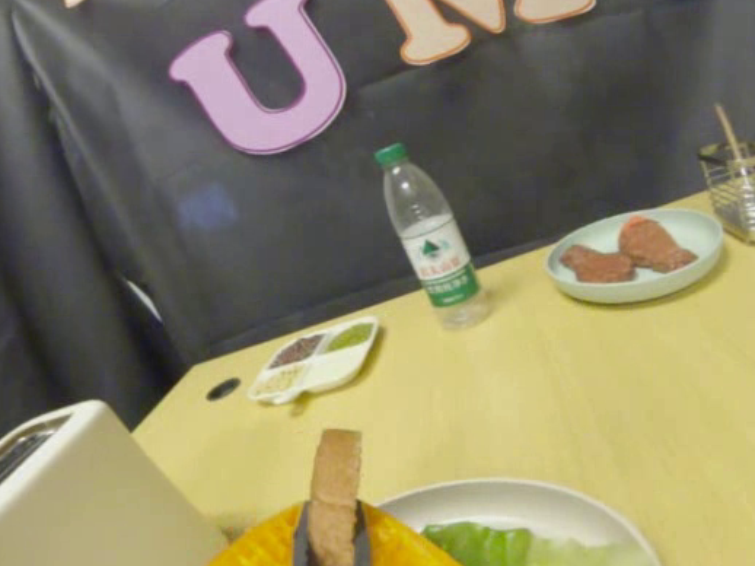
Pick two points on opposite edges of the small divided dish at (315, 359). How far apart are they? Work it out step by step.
Real size ≈ 16.5 cm
Edges: (254, 385), (377, 341)
Size in the image = √((377 − 254)² + (385 − 341)²) = 131 px
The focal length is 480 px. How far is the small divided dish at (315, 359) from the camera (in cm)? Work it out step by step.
Depth = focal length × real size ÷ size in the image = 480 × 16.5 ÷ 131 = 60.5 cm
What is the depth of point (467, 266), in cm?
52.4
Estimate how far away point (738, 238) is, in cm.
41.4
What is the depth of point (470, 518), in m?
0.25
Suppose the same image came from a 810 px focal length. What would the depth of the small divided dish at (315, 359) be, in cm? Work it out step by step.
Depth = focal length × real size ÷ size in the image = 810 × 16.5 ÷ 131 = 102.0 cm
